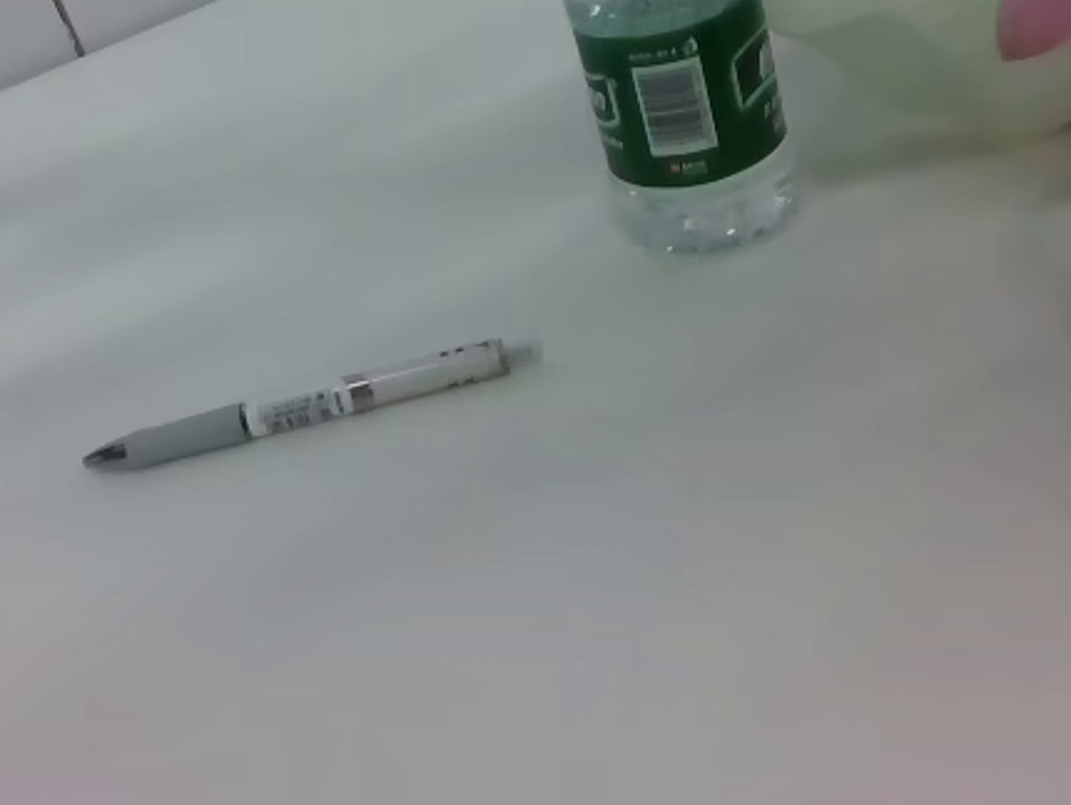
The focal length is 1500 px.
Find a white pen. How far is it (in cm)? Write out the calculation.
Location: (479, 362)
Opposite edges: (86, 463), (539, 347)
Apparent size = sqrt((539 - 86)^2 + (463 - 347)^2) = 468 px
True size: about 14.9 cm
Distance = focal length * true size / apparent size = 1500 * 14.9 / 468 = 47.8 cm
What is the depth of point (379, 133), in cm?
66.1
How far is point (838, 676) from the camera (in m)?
0.33
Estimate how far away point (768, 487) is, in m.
0.39
